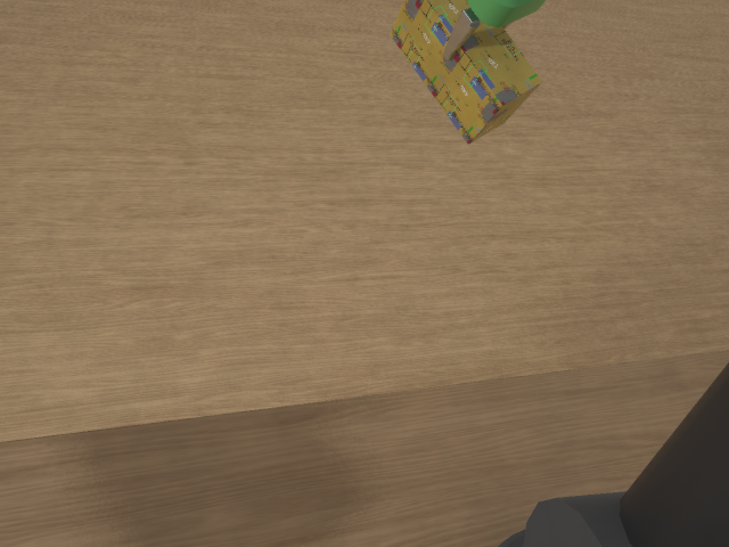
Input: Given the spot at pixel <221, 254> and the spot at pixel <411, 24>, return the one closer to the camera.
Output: the spot at pixel <411, 24>
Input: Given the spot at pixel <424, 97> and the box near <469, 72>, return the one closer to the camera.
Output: the box near <469, 72>
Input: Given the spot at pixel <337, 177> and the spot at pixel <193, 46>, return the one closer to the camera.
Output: the spot at pixel <337, 177>
